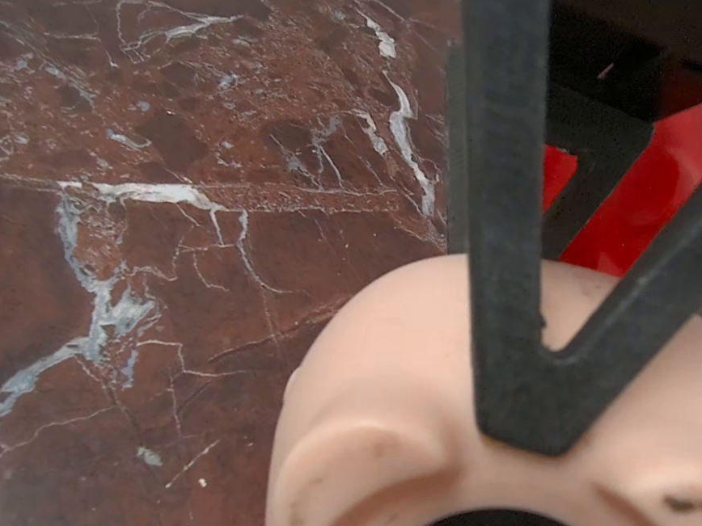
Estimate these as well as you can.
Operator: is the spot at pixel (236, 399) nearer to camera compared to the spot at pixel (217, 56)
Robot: yep
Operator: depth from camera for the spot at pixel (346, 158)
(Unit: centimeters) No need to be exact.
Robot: around 29 cm
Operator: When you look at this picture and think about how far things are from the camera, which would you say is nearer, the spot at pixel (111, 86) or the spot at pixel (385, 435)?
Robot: the spot at pixel (385, 435)
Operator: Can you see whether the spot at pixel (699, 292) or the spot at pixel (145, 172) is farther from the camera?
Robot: the spot at pixel (145, 172)
